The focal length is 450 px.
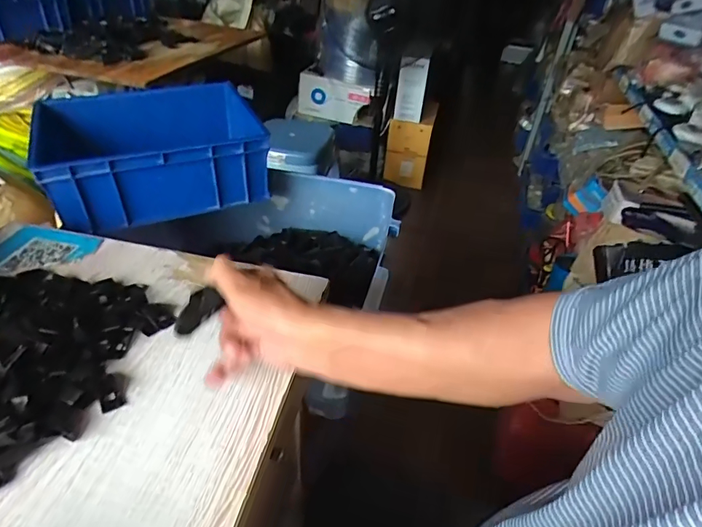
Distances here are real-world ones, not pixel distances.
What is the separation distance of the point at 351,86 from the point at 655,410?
1894 millimetres

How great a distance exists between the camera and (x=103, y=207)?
0.667 m

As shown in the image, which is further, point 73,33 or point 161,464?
point 73,33

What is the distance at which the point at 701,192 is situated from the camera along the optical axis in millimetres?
652

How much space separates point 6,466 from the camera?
14.04 inches

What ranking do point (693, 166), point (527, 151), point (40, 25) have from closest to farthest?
point (693, 166)
point (40, 25)
point (527, 151)

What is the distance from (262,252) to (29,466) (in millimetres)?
567

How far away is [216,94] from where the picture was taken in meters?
0.842

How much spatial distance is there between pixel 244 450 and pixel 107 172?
0.461 meters

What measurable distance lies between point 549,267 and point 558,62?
149.9cm

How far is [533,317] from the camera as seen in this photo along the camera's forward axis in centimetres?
37.1

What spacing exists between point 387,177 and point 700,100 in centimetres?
161.7

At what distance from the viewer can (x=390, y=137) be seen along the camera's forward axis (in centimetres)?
216.0

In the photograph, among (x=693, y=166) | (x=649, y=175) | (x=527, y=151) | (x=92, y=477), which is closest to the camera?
(x=92, y=477)

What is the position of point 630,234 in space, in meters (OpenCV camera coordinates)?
(0.517, -0.053, 0.824)

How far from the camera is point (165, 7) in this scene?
1.798m

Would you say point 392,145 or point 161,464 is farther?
point 392,145

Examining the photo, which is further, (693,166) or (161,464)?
(693,166)

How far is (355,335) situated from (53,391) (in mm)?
276

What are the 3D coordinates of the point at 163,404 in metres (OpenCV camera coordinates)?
(-0.176, 0.132, 0.419)

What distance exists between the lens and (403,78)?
1885 mm

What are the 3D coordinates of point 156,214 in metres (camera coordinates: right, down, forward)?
(-0.311, -0.079, 0.714)

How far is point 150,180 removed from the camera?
0.670m
